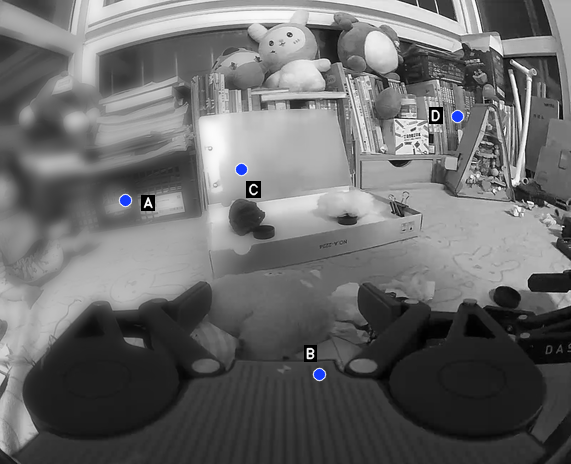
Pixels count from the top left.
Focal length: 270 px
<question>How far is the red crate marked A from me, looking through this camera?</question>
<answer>roughly 49.8 cm</answer>
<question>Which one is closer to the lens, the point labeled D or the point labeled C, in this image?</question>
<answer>the point labeled C</answer>
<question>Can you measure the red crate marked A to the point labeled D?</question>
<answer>roughly 95.1 cm</answer>
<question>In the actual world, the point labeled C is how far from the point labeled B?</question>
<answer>roughly 49.7 cm</answer>
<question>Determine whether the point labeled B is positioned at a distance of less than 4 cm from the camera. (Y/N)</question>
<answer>N</answer>
